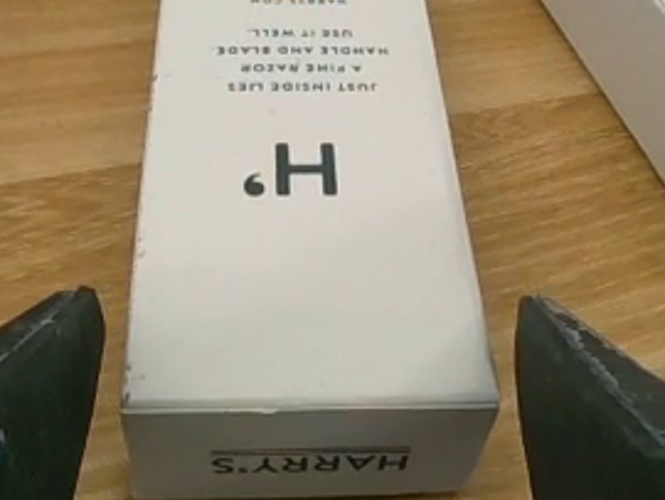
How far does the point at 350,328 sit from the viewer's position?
0.481ft

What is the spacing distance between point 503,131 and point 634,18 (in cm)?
4.0

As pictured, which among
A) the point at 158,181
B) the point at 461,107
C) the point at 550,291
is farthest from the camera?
the point at 461,107

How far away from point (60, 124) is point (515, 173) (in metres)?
0.10

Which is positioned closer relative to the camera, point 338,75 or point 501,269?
point 338,75

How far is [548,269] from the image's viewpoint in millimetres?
201

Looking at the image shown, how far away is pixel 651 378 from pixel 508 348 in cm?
7.9

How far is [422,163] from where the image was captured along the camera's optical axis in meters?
0.17

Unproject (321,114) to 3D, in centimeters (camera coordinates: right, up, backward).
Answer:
(-0.2, 2.5, -17.3)

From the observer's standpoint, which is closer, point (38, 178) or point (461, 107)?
point (38, 178)

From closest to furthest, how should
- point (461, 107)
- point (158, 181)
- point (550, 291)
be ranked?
point (158, 181)
point (550, 291)
point (461, 107)

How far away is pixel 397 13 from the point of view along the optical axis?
192 mm

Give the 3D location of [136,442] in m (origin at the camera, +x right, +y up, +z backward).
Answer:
(-0.028, -0.027, -0.143)

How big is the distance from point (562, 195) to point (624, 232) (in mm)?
16

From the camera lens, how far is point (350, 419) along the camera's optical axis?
14.1cm

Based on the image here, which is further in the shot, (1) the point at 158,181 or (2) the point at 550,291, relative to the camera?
(2) the point at 550,291

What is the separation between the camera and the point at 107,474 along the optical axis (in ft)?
0.55

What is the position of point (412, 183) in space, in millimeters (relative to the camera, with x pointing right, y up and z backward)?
(14, 12, -165)

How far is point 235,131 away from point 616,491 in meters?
0.10

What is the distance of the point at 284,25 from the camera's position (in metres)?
0.19

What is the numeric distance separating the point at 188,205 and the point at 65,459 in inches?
1.76

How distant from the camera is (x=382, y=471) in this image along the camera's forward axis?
15.6cm

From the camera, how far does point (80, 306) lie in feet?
0.46
